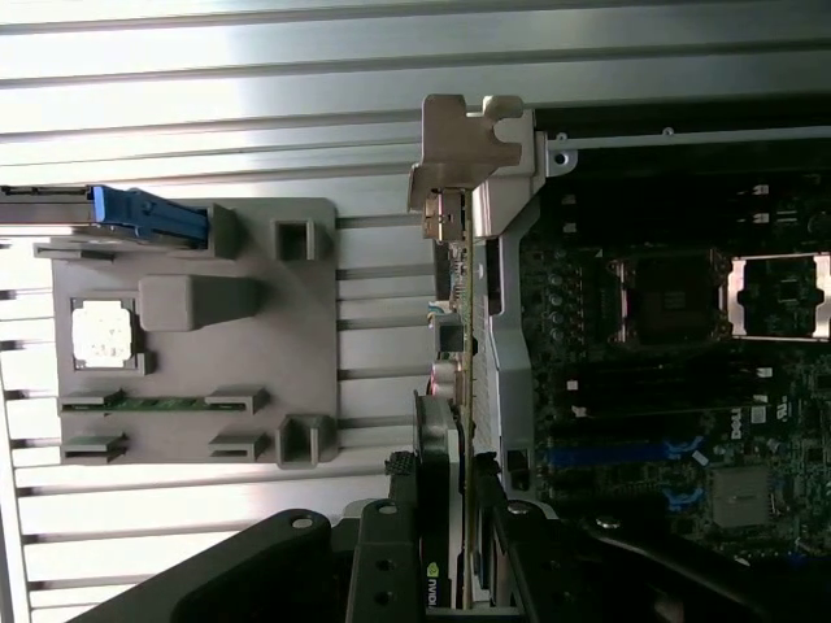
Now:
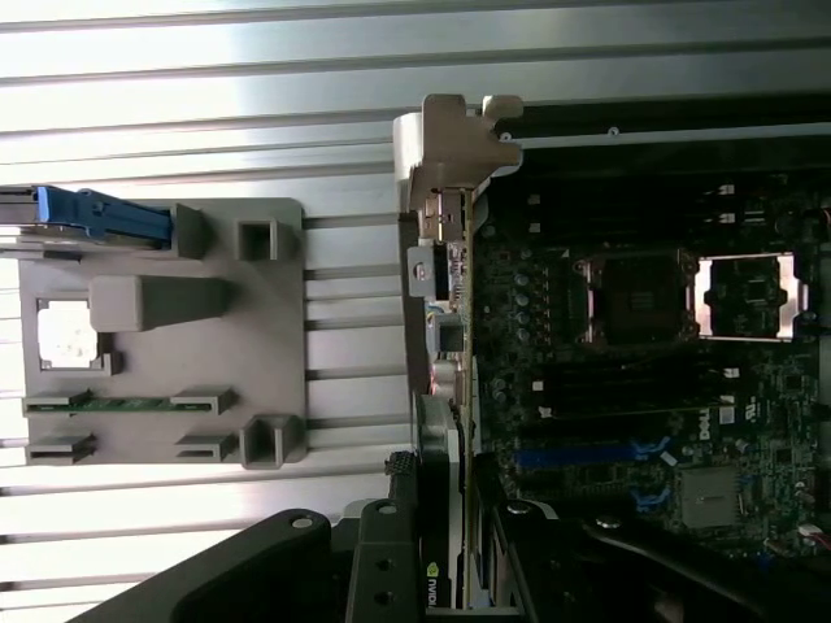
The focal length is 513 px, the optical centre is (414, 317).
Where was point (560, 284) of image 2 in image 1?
[593, 284]
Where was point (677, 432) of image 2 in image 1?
[709, 432]
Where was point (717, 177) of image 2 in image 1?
[751, 177]
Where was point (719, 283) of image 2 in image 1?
[752, 283]
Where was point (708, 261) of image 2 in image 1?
[742, 261]
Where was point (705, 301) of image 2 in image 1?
[739, 301]
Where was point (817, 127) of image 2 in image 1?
out of view
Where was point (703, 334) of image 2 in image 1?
[736, 333]
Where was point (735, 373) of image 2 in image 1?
[768, 372]
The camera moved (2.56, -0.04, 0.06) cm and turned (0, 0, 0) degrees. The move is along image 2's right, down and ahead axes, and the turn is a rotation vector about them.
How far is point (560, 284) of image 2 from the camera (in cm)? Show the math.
Match in image 1: (593, 284)
Lens distortion: small
Without the rotation = (593, 284) rotated by (0, 0, 0) degrees = (593, 284)
Disparity in x = 593 - 560 = 33 px
Pixels from centre = 593 - 414 = 179 px
Depth = (focal length * move right - pixels from centre * move ahead) / disparity = (513 * 2.56 - 179 * 0.06) / 33 = (1313.28 - 10.74) / 33 = 1302.54 / 33 = 39.5 cm
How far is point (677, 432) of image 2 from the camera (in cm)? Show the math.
Match in image 1: (709, 432)
Lens distortion: small
Without the rotation = (709, 432) rotated by (0, 0, 0) degrees = (709, 432)
Disparity in x = 709 - 677 = 32 px
Pixels from centre = 709 - 414 = 295 px
Depth = (focal length * move right - pixels from centre * move ahead) / disparity = (513 * 2.56 - 295 * 0.06) / 32 = (1313.28 - 17.7) / 32 = 1295.58 / 32 = 40.5 cm
